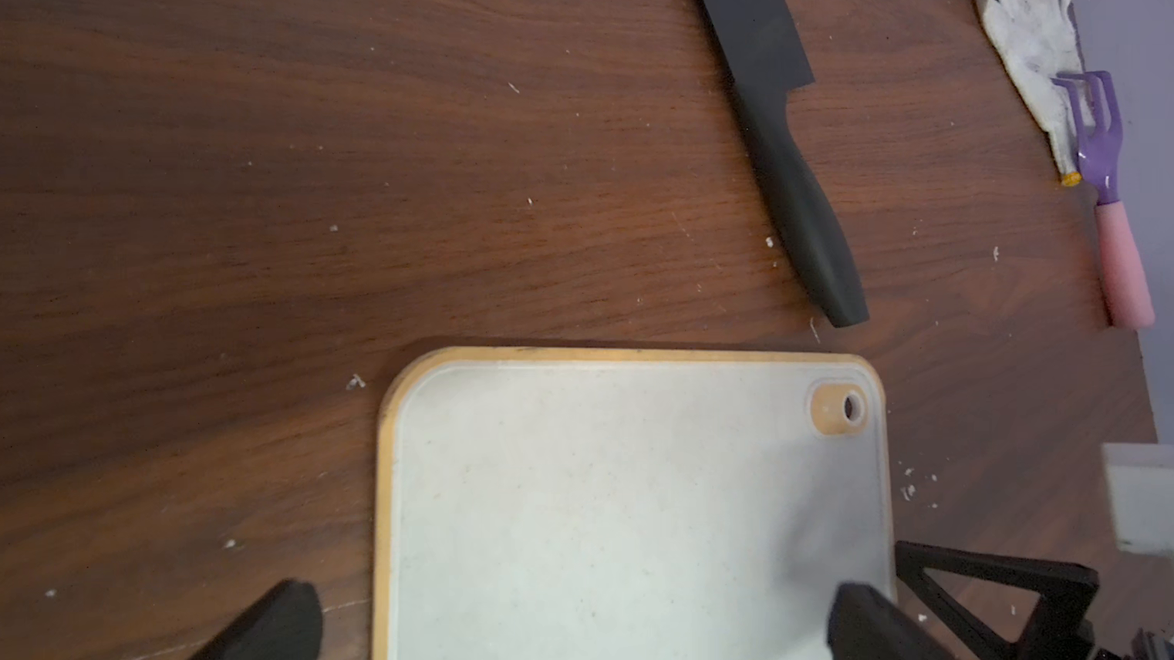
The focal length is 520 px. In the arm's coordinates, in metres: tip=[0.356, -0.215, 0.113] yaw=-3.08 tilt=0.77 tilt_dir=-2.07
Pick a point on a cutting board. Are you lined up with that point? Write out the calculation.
Cutting board: at (631, 509)
Going straight down, the gripper lands at: (453, 495)
Offset right in the image ≈ 0.070 m
Offset up in the image ≈ -0.011 m
Image right, in the arm's axes = (cos(yaw), sin(yaw)) = (cos(-3.08), sin(-3.08)) = (-0.998, -0.062)
Image up, in the arm's axes = (-sin(yaw), cos(yaw)) = (0.062, -0.998)
Move = offset right * image right + offset up * image up = 0.070 * (-0.998, -0.062) + (-0.011) * (0.062, -0.998) = (-0.071, 0.007) m
Goal = tip + move = (0.356, -0.215) + (-0.071, 0.007) = (0.285, -0.208) m
Distance to move = sqrt((-0.071)^2 + 0.007^2) = 0.071 m
Lined up (within 0.02 m)? 0.071 >= 0.02, so no
